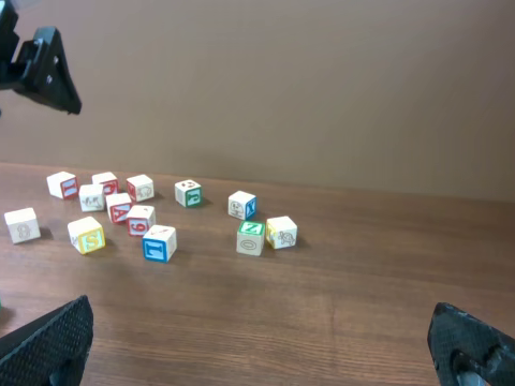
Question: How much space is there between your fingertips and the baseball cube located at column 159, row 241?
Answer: roughly 0.332 m

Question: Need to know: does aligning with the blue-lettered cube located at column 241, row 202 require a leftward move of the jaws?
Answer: yes

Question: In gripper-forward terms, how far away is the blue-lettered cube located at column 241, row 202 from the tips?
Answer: roughly 0.382 m

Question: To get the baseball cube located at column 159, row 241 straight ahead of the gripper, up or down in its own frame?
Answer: down

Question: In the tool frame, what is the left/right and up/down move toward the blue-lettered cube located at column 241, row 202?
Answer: left by 0.031 m / down by 0.152 m

